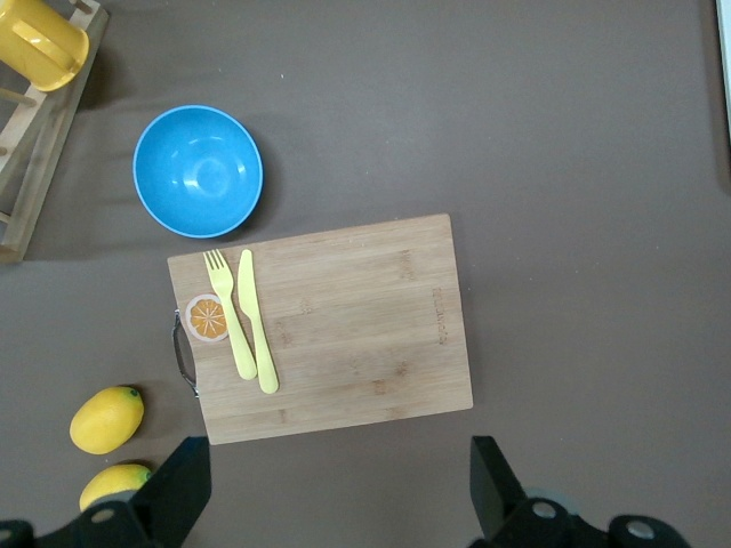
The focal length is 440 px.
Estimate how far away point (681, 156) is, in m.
0.508
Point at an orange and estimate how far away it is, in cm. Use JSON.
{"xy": [203, 313], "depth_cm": 51.4}
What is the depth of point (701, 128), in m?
0.504
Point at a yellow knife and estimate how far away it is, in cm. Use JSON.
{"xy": [247, 284], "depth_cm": 51.1}
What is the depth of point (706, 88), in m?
0.498
